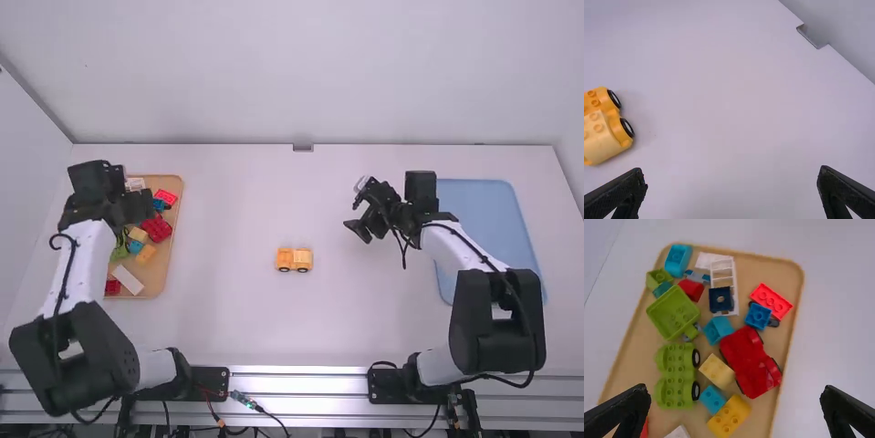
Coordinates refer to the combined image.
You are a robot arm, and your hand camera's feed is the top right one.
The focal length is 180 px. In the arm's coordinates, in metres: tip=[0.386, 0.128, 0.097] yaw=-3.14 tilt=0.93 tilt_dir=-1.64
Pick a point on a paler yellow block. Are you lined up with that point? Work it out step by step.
Paler yellow block: pixel (599, 136)
Where the gripper would land if lowered straight down: (720, 191)
Error right in the image ≈ -0.135 m
Error up in the image ≈ 0.051 m
Image right, in the arm's axes = (cos(yaw), sin(yaw)) = (cos(-3.14), sin(-3.14)) = (-1.000, -0.002)
Image up, in the arm's axes = (-sin(yaw), cos(yaw)) = (0.002, -1.000)
Move = error right * image right + error up * image up = -0.135 * (-1.000, -0.002) + 0.051 * (0.002, -1.000) = (0.135, -0.051) m
New position = tip + move = (0.386, 0.128) + (0.135, -0.051) = (0.521, 0.077) m
Distance to move = sqrt(0.135^2 + (-0.051)^2) = 0.144 m
Lined up (within 0.02 m)? 0.144 >= 0.02, so no
